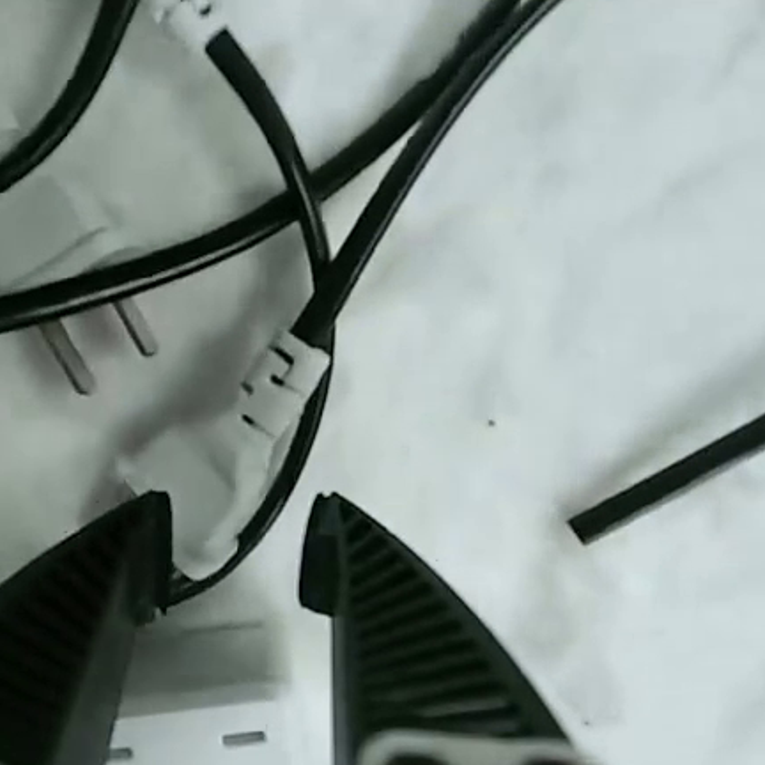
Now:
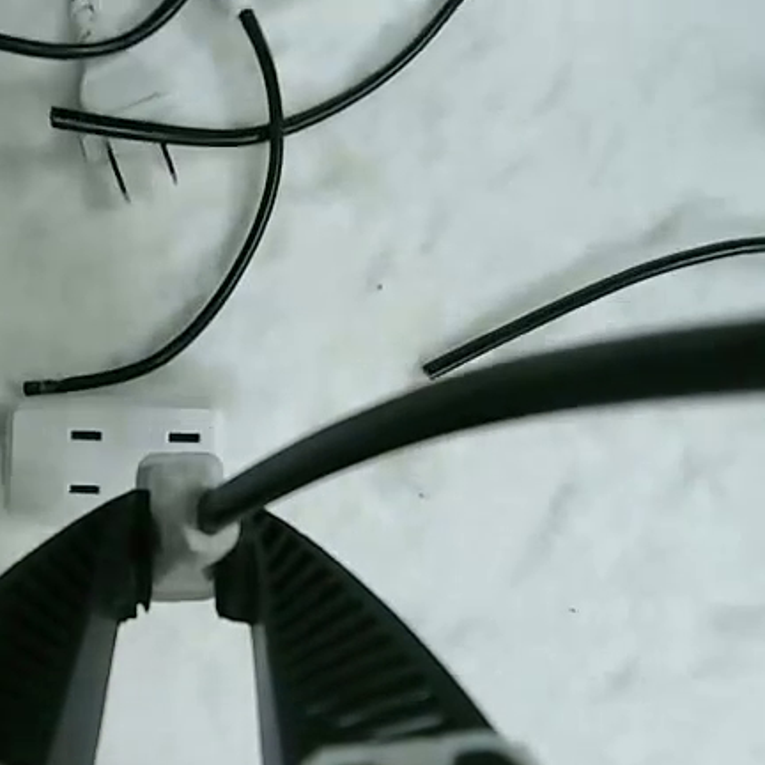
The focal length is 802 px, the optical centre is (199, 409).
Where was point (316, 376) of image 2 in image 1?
hidden
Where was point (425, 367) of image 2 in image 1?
[573, 524]
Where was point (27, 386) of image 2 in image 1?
hidden
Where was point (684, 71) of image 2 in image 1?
out of view
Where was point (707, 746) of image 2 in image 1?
out of view
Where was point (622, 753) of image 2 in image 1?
out of view
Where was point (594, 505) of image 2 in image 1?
out of view
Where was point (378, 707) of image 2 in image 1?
on the gripper
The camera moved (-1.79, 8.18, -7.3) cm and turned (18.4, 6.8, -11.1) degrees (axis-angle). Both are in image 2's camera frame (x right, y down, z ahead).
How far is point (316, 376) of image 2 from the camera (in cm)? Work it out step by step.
Match in image 1: hidden, so can't triangulate
Estimated depth ≈ 20.2 cm
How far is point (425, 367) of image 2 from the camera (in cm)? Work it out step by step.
Match in image 1: (573, 524)
Lens distortion: small
With the camera's turn undone = (573, 524) rotated by (-18.4, -6.8, 11.1) degrees = (442, 865)
Parallax in y = 865 - 367 = 498 px
Pixels from centre = 865 - 409 = 456 px
Depth = (focal length × move down - pixels from centre × move ahead) / parallax = (802 × 8.18 - 456 × (-7.3)) / 498 = (6560.36 - (-3328.8)) / 498 = 9889.16 / 498 = 19.9 cm
